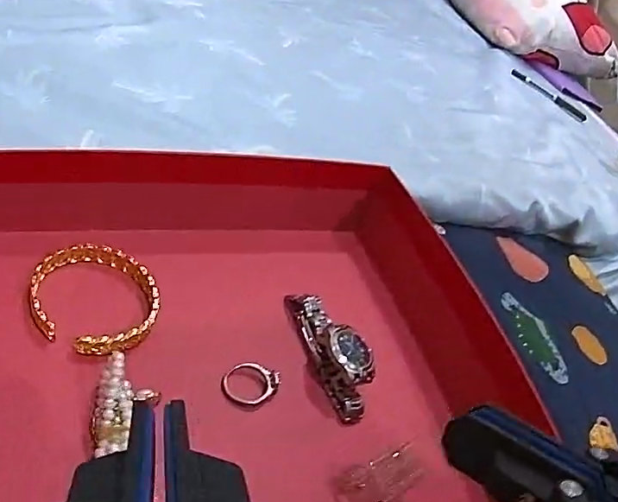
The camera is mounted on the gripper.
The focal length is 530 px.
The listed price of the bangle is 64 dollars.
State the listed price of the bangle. The listed price of the bangle is 64 dollars.
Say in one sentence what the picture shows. The picture shows jewellery and a watch lying in a red tray, with a black gripper in front and light blue bedding behind.
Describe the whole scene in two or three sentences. A shallow red tray holds a gold open bangle, a strand of pearls, a ring, a metal-banded watch and a small clear pinkish item. Black gripper parts reach in from the bottom edge of the view. Behind the tray is light blue bedding with a pen and a patterned pillow-like item on it, and a dark fabric with colourful shapes shows at the right.
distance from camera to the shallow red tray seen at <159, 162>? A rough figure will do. Approx. 237mm
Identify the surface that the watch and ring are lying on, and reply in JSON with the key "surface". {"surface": "the inside of a shallow red tray"}
